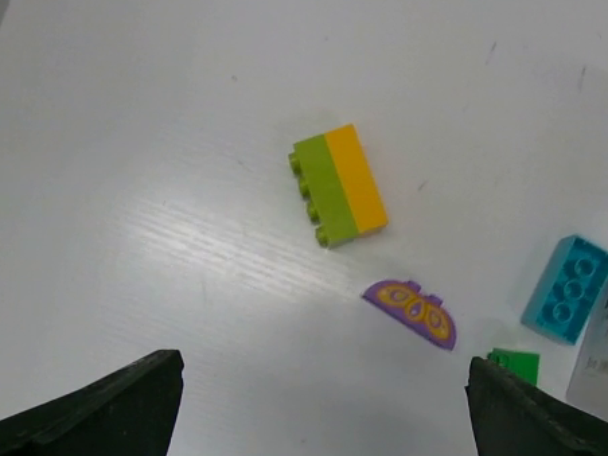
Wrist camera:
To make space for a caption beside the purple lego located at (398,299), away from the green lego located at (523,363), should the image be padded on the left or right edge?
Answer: Left.
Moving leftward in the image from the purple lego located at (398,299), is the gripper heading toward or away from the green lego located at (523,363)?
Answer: Away from.
